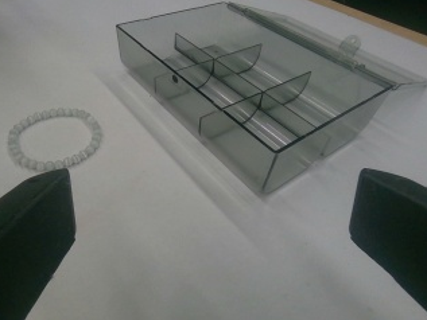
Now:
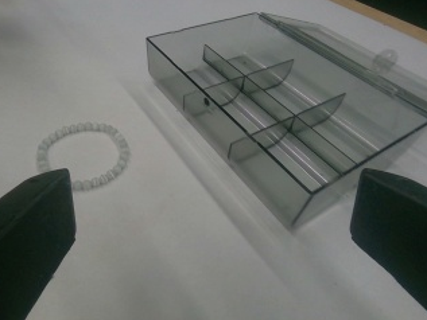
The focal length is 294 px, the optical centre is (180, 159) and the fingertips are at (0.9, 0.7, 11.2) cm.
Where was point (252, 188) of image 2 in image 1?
[225, 162]
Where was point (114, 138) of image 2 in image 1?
[87, 122]
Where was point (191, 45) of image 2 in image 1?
[162, 33]
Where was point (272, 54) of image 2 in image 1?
[243, 43]
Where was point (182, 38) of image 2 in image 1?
[152, 26]
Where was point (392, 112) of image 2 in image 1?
[354, 86]
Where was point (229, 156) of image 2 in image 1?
[200, 132]
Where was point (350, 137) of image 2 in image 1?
[319, 114]
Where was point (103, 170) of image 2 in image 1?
[75, 150]
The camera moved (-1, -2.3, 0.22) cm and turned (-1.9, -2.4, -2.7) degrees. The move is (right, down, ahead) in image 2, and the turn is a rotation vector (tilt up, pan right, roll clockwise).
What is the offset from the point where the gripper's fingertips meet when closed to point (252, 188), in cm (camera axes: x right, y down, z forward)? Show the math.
In image 1: (225, 162)
Lens distortion: small
Without the rotation = (225, 162) rotated by (1.9, 2.4, 2.7) degrees = (238, 155)
Disparity in y = 155 - 188 = -33 px
Pixels from centre = 155 - 159 = -4 px
Depth = (focal length * move down - pixels from centre * move ahead) / disparity = (294 * (-2.3) - (-4) * 0.22) / (-33) = (-676.2 - (-0.88)) / (-33) = -675.32 / (-33) = 20.5 cm
Right of the camera = (x - centre x) * depth / focal length = (252 - 180) * 20.5 / 294 = 5.0 cm
Down from the camera = (y - centre y) * depth / focal length = (188 - 159) * 20.5 / 294 = 2.0 cm
From the fingertips = (right, down, depth) - fingertips = (5.0, 2.0, 20.5) - (0.9, 0.7, 11.2) = (4.1, 1.3, 9.3) cm
Would the fingertips close on that exact spot? no
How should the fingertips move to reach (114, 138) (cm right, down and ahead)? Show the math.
In image 1: (87, 122)
Lens distortion: small
Without the rotation = (87, 122) rotated by (1.9, 2.4, 2.7) degrees = (102, 109)
Disparity in y = 109 - 138 = -29 px
Pixels from centre = 109 - 159 = -50 px
Depth = (focal length * move down - pixels from centre * move ahead) / disparity = (294 * (-2.3) - (-50) * 0.22) / (-29) = (-676.2 - (-11)) / (-29) = -665.2 / (-29) = 22.9 cm
Right of the camera = (x - centre x) * depth / focal length = (114 - 180) * 22.9 / 294 = -5.1 cm
Down from the camera = (y - centre y) * depth / focal length = (138 - 159) * 22.9 / 294 = -1.6 cm
From the fingertips = (right, down, depth) - fingertips = (-5.1, -1.6, 22.9) - (0.9, 0.7, 11.2) = (-6.0, -2.3, 11.7) cm
Would the fingertips close on that exact spot? no
